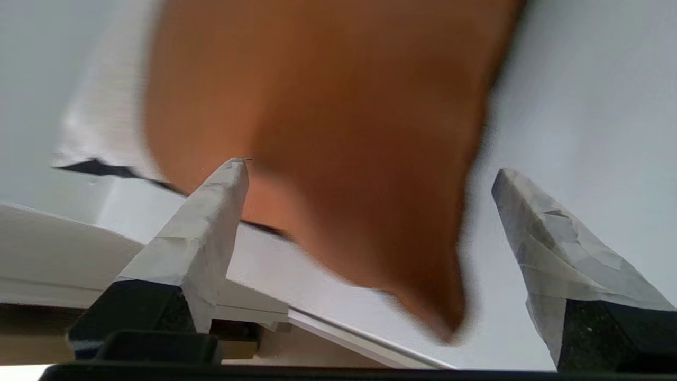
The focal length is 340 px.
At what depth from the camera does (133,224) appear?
15.48 inches

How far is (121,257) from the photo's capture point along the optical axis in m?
0.493

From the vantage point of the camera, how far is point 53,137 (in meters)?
0.410
